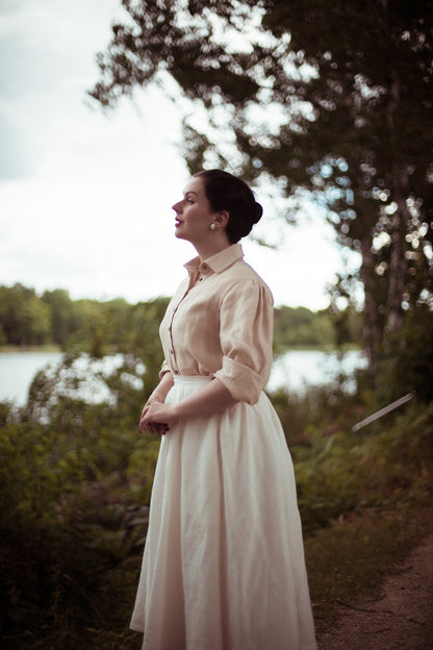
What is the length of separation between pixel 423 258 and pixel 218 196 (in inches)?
224

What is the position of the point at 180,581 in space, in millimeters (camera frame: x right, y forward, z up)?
(-140, 1829, -1001)

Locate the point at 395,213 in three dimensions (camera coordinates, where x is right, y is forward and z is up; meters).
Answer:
(2.79, 7.33, 1.75)

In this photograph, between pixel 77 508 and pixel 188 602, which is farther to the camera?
pixel 77 508

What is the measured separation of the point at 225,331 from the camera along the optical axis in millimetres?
1657

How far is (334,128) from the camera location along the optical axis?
21.5 ft

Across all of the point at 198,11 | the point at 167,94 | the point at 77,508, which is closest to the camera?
the point at 77,508

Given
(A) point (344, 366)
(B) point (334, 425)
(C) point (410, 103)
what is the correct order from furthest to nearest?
(A) point (344, 366)
(B) point (334, 425)
(C) point (410, 103)

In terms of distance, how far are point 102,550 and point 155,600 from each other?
179cm

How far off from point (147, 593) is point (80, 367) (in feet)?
14.2

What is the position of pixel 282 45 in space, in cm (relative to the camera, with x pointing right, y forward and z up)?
(65, 462, 275)

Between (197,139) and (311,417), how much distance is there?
4.95 metres

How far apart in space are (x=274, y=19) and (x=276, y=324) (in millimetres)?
7125

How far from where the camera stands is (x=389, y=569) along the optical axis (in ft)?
10.4

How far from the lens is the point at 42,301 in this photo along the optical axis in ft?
27.6

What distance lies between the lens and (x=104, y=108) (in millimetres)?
4938

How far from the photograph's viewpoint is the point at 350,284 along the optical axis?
8.41 meters

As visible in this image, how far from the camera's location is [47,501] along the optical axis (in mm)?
3271

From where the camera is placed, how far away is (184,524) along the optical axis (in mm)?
1735

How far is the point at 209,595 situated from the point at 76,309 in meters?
6.75

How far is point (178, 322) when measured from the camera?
1.82 m

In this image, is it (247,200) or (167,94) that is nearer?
(247,200)

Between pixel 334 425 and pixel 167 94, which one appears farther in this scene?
pixel 334 425
